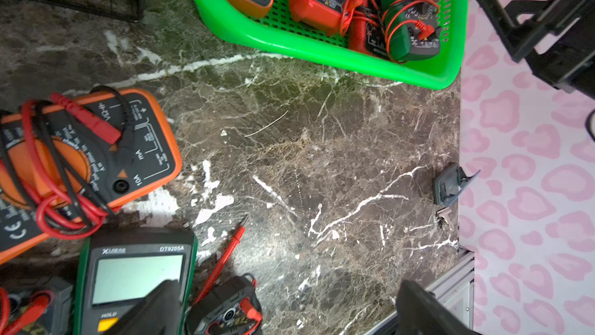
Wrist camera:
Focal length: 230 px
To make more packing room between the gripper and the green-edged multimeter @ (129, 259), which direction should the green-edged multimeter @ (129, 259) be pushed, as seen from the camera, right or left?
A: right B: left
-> B
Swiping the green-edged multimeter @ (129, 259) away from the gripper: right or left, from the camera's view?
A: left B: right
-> A
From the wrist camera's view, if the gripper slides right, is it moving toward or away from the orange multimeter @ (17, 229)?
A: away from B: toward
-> A
